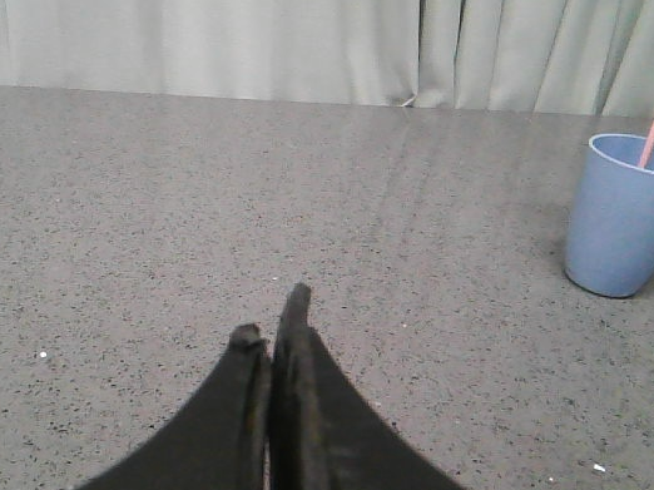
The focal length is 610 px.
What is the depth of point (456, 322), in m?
0.420
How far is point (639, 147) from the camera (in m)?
0.460
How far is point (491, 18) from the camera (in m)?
0.809
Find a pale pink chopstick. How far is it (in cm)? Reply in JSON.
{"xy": [649, 142], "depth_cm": 44.7}
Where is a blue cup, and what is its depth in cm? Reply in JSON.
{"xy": [624, 229], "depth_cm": 42.6}
